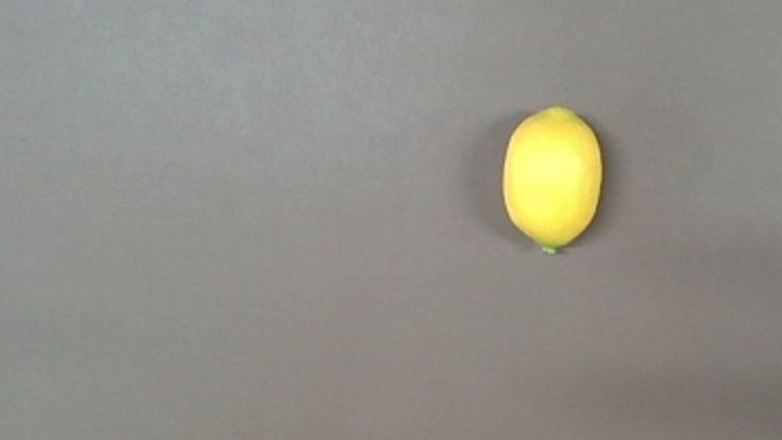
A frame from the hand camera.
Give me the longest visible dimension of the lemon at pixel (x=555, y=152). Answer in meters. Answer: 0.09
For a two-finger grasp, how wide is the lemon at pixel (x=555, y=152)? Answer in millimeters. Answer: 61
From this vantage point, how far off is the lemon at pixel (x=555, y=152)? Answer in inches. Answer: 20
